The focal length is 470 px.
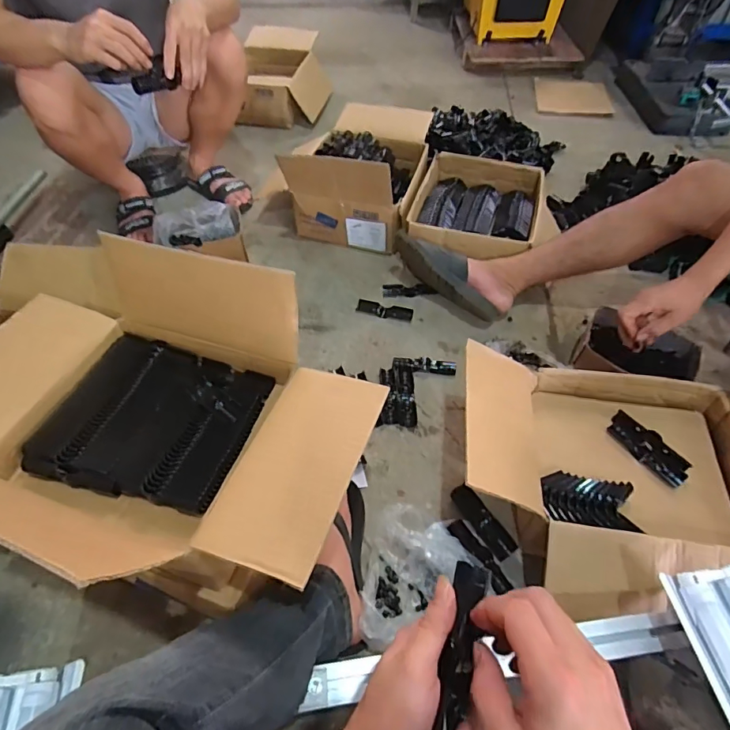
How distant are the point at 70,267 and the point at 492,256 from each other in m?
0.884

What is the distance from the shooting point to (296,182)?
1.132 meters

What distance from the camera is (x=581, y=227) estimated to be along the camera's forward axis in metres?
0.970

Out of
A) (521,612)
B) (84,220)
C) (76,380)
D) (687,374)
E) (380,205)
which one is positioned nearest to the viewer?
(521,612)

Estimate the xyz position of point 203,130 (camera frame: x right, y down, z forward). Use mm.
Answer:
(-428, -620, 1242)

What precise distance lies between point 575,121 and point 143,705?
2.016m

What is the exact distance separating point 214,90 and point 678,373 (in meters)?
1.203

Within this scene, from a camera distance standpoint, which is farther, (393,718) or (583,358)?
(583,358)

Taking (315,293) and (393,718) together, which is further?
(315,293)

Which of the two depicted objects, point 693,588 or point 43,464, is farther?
point 43,464

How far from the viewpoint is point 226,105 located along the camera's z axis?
1161 mm

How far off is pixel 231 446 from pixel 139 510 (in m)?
0.145

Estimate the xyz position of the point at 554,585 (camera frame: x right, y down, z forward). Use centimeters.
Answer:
(25.7, 30.0, 63.8)

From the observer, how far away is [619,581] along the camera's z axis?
0.630 meters

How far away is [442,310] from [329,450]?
0.624m

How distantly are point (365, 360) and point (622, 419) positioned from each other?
1.615ft

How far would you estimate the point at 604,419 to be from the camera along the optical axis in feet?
2.688

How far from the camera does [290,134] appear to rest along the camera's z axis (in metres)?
1.676

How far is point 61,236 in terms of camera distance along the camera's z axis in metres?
1.308

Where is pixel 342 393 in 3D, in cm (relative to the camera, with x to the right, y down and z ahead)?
(-2.8, 3.5, 59.3)

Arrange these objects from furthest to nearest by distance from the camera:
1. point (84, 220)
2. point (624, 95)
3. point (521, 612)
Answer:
point (624, 95)
point (84, 220)
point (521, 612)

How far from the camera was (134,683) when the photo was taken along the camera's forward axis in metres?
0.370

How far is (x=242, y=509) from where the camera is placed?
521 millimetres
